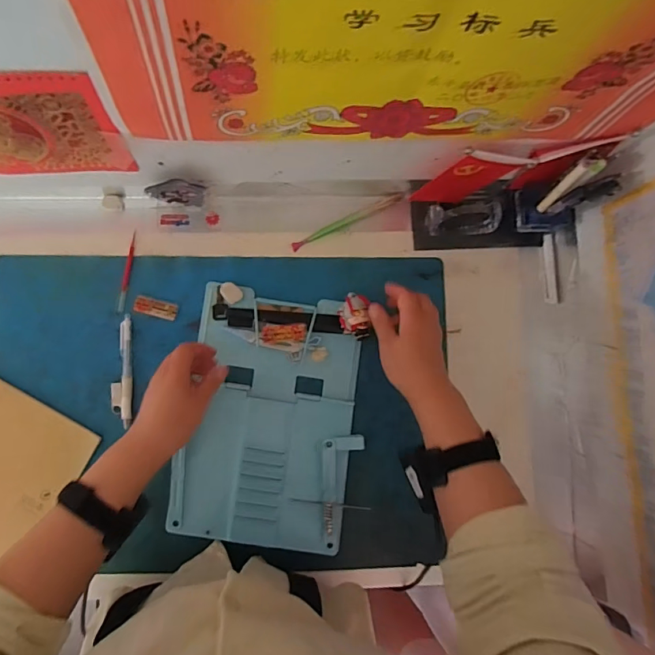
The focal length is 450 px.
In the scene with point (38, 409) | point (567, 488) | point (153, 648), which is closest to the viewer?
point (153, 648)

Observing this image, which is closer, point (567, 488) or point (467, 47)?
point (467, 47)

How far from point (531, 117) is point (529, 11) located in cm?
14.0

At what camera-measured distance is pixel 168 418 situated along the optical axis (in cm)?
41.3

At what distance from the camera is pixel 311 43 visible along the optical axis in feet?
1.138

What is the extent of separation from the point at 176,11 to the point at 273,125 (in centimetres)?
14.2

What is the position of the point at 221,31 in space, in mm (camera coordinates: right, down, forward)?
(-77, -207, 323)

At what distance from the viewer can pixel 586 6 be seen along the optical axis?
1.115ft

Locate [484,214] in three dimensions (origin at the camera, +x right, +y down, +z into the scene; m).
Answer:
(0.189, -0.139, 0.610)

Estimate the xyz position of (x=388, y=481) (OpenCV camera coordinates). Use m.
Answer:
(0.074, 0.199, 0.581)

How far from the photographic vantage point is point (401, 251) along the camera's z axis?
60.5 centimetres

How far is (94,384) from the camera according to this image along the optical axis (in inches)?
20.37

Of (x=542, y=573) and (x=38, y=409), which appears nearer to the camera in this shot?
(x=542, y=573)

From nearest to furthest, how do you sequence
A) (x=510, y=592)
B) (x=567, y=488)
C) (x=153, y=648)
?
(x=153, y=648)
(x=510, y=592)
(x=567, y=488)

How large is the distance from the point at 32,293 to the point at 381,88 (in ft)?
1.490

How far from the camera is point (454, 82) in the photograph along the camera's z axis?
0.402 m

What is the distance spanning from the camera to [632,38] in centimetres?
38.5

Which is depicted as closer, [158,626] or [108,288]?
[158,626]

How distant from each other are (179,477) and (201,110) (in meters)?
0.387

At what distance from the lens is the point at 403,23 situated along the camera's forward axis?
338 mm

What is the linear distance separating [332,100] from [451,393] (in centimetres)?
29.7

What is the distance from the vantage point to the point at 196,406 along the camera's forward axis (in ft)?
1.436

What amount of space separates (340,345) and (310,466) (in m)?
0.152
